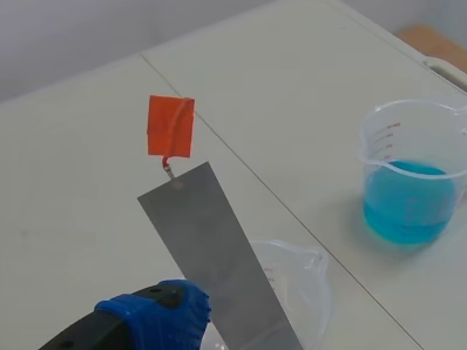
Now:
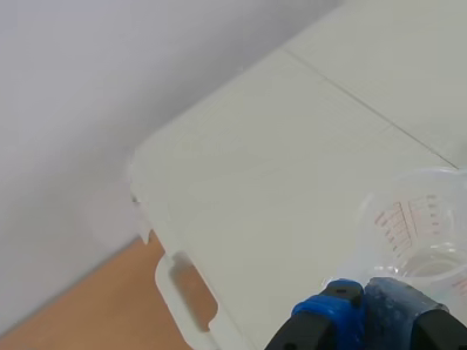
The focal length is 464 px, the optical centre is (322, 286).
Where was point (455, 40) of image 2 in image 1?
[327, 92]
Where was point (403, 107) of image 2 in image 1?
[262, 152]
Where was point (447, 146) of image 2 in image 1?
[302, 204]
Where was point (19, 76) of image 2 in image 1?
out of view
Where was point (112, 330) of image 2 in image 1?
out of view
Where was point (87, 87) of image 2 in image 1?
out of view
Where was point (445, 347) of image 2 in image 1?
on the gripper
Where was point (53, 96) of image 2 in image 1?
out of view
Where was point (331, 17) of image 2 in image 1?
[203, 34]
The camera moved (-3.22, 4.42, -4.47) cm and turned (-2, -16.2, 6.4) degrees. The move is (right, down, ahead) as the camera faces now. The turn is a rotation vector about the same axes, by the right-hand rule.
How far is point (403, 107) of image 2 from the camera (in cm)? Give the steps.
In image 1: (262, 152)
Lens distortion: small
With the camera's turn undone = (262, 152) rotated by (2, 16.2, -6.4) degrees = (378, 135)
Disparity in y = 135 - 107 = 28 px
Pixels from centre = 135 - 286 = -151 px
Depth = (focal length * move down - pixels from centre * move ahead) / disparity = (464 * 4.42 - (-151) * (-4.47)) / 28 = (2050.88 - 674.97) / 28 = 1375.91 / 28 = 49.1 cm
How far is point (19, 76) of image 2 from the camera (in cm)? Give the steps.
In image 1: out of view, so can't triangulate
Estimated depth: about 60.3 cm
